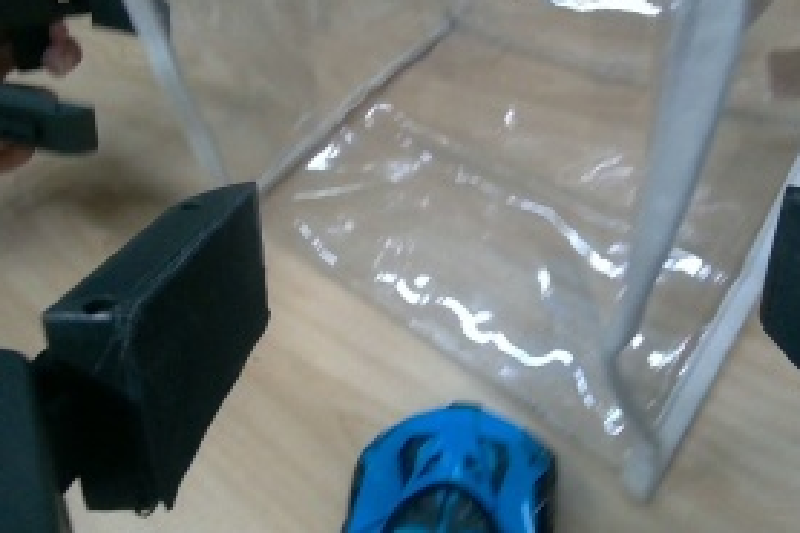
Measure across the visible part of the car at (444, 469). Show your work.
Actual span ≈ 6.6 cm
Opposite edges: (358, 469), (553, 469)
Apparent span = 553 - 358 = 195 px
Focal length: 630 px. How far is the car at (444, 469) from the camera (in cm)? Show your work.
Depth = focal length * actual span / apparent span = 630 * 6.6 / 195 = 21.3 cm
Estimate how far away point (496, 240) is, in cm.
30.0
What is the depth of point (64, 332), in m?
0.061
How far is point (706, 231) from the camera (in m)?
0.282
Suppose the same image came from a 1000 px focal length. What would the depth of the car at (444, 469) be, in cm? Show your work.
Depth = focal length * actual span / apparent span = 1000 * 6.6 / 195 = 33.8 cm
